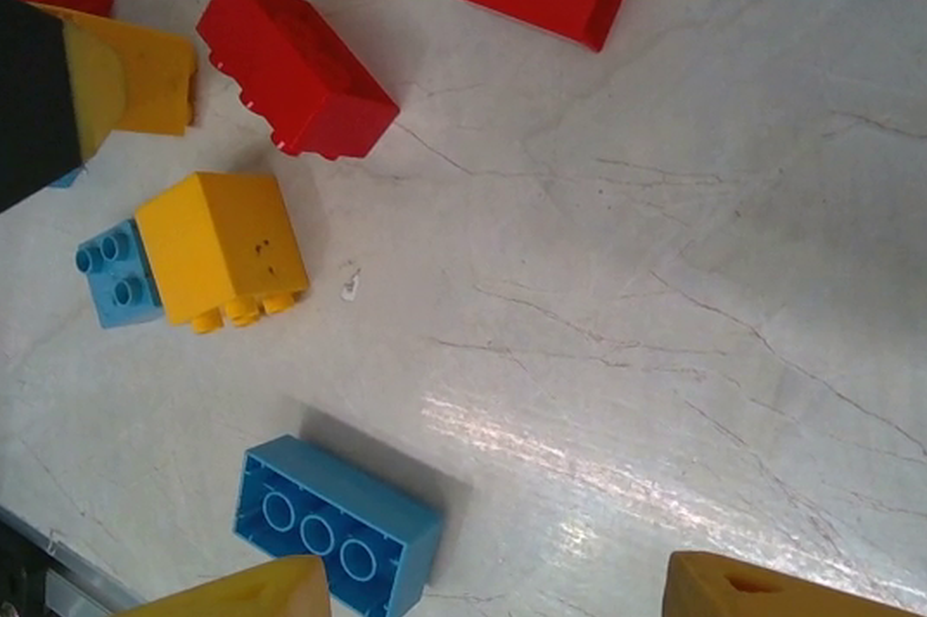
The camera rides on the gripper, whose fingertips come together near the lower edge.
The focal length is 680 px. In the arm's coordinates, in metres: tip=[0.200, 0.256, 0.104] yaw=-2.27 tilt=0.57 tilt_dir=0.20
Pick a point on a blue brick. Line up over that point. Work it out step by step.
Blue brick: at (336, 527)
Spot straight below the gripper: (655, 431)
Offset right in the picture ≈ -0.090 m
Offset up in the picture ≈ -0.034 m
Picture right, in the arm's axes = (cos(yaw), sin(yaw)) = (cos(-2.27), sin(-2.27)) = (-0.644, -0.765)
Picture up, in the arm's axes = (-sin(yaw), cos(yaw)) = (0.765, -0.644)
Move = offset right · picture right + offset up · picture up = -0.090 · (-0.644, -0.765) + (-0.034) · (0.765, -0.644) = (0.032, 0.091) m
New position = tip + move = (0.200, 0.256) + (0.032, 0.091) = (0.232, 0.347) m
Distance to move = √(0.032² + 0.091²) = 0.096 m
Lined up to begin with (within 0.02 m)? 0.096 ≥ 0.02, so no
